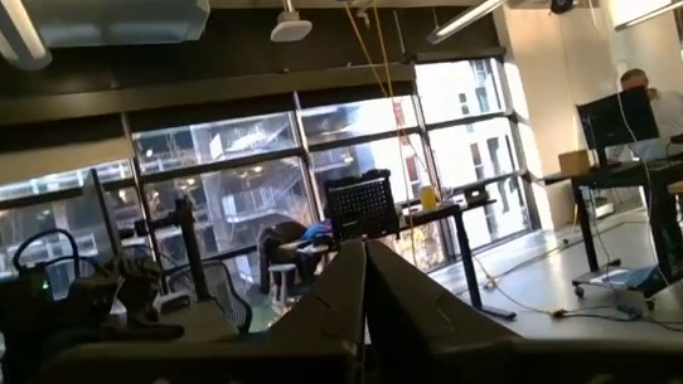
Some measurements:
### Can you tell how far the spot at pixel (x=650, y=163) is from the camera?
roughly 3.00 m

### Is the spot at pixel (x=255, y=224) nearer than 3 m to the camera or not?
no

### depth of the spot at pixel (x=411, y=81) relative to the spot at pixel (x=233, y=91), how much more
roughly 0.96 m

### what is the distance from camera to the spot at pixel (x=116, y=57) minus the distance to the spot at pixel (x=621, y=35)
roughly -1.15 m

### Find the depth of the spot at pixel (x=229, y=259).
roughly 4.01 m

